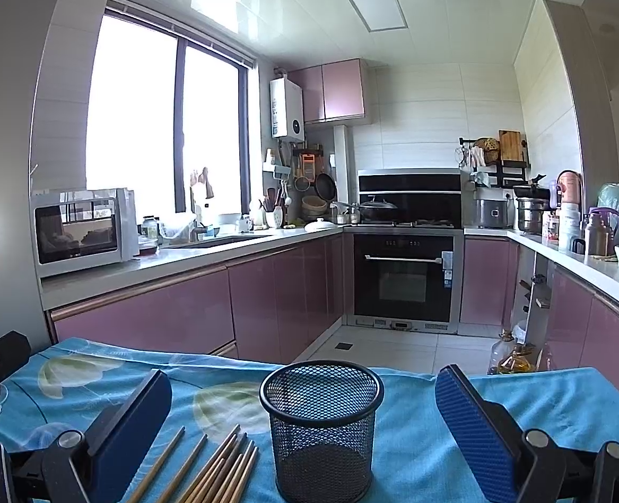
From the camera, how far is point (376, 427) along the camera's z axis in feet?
0.977

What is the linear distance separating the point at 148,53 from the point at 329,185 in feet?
6.433

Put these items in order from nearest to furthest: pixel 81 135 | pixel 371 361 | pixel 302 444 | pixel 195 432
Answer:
1. pixel 302 444
2. pixel 195 432
3. pixel 81 135
4. pixel 371 361

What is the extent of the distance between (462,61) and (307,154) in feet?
5.638

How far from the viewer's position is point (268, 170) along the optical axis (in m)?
2.495

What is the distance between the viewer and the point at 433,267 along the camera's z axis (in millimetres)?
2249

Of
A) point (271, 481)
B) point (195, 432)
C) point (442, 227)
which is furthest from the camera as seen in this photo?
point (442, 227)

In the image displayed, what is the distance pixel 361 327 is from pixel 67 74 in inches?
101.04

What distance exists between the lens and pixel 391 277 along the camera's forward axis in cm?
240.0

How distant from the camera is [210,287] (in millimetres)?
1150

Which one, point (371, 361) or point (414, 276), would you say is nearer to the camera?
point (371, 361)

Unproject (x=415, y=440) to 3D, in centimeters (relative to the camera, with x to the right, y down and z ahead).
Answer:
(10.6, 18.3, 26.9)

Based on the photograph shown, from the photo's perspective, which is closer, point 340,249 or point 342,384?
point 342,384

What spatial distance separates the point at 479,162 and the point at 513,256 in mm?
936

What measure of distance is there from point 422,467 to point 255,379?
245 millimetres

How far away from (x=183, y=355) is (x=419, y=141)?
2.769 metres

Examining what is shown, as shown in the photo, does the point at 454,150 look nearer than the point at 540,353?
No

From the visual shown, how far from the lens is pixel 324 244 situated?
2.226m

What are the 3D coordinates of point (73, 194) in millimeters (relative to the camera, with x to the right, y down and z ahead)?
(-712, -190, 793)

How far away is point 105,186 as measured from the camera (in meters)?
1.373

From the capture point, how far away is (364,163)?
292.7 centimetres

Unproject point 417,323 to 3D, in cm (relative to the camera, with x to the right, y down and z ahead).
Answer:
(83.1, 53.8, 235.7)

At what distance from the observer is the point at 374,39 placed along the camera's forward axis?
2163mm
